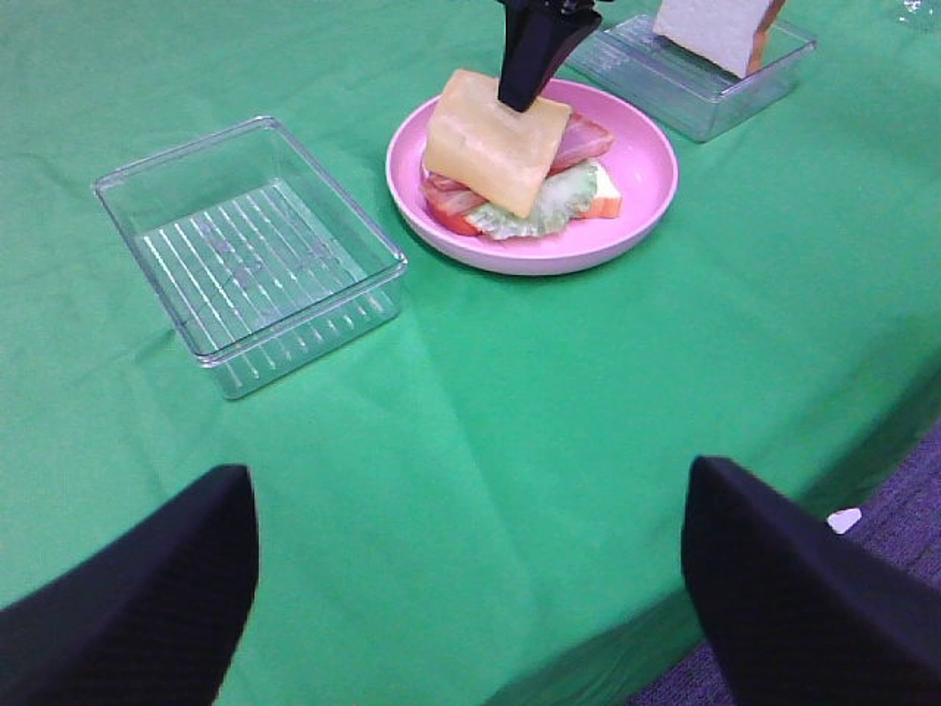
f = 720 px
Looking down the gripper's axis, the fingertips are behind the cheese located at (494,147) by thirty-eight centimetres.
In the wrist camera image, the vertical offset of the cheese located at (494,147) from the gripper's pointing line is one centimetre up.
The side-to-side move that centers the gripper on the cheese located at (494,147) is two centimetres to the right.
